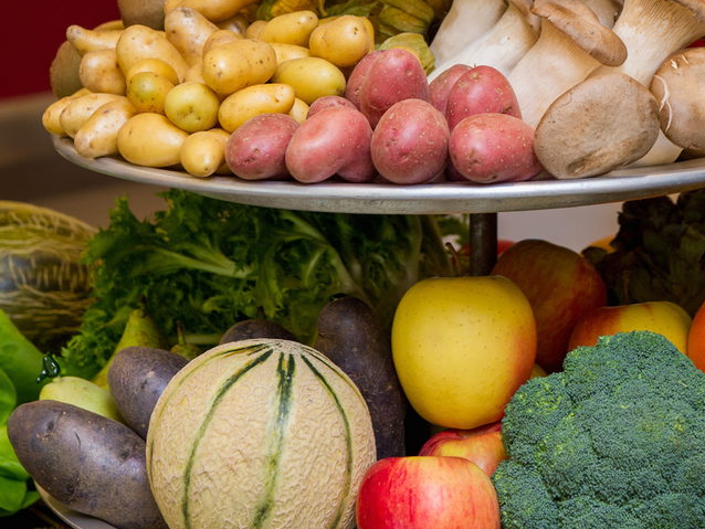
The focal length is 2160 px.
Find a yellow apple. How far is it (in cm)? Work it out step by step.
Location: (463, 347)
Endpoints: (442, 426), (482, 276)
Apparent size = √((482 - 442)² + (426 - 276)²) = 155 px
Actual size ≈ 9.2 cm
Distance from the camera = focal length · actual size / apparent size = 2160 · 9.2 / 155 = 128.2 cm
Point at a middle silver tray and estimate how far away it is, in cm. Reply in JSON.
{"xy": [473, 192], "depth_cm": 117.0}
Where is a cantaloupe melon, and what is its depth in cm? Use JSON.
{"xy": [259, 454], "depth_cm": 117.1}
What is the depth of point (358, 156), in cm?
122.2
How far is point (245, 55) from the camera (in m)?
1.296
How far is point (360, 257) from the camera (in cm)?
142.2
